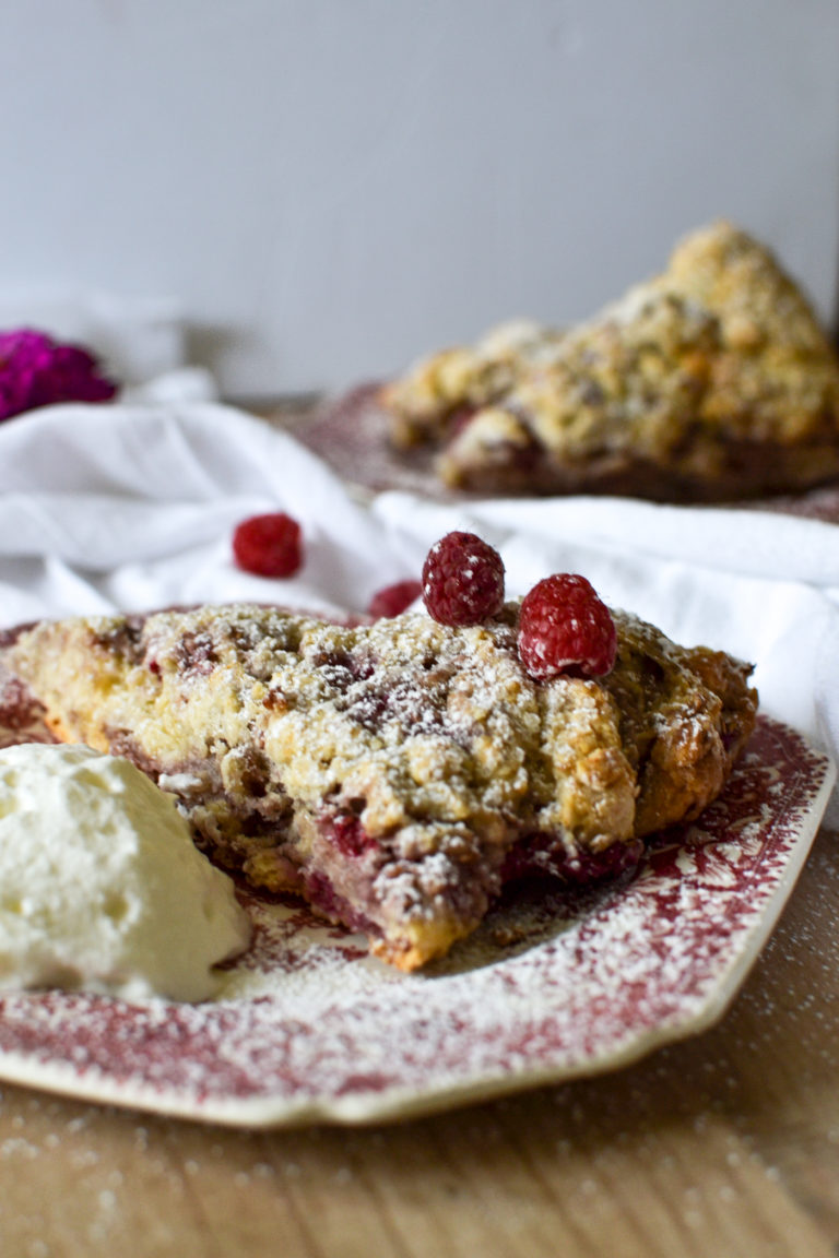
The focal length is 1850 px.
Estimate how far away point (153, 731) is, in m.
0.366
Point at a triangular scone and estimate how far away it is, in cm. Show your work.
Position in the image: (392, 751)
Edge pixels: (46, 711), (720, 786)
Size in pixels = √((720 − 46)² + (786 − 711)²) = 678 px
True size ≈ 12.8 cm
Distance from the camera = focal length × true size / size in pixels = 1850 × 12.8 / 678 = 34.9 cm
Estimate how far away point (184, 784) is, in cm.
35.4
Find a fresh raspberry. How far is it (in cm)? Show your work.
Position in the image: (566, 629)
Edge pixels: (542, 581), (589, 676)
Size in pixels = √((589 − 542)² + (676 − 581)²) = 106 px
True size ≈ 2.0 cm
Distance from the camera = focal length × true size / size in pixels = 1850 × 2.0 / 106 = 34.9 cm
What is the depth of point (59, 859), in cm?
31.8
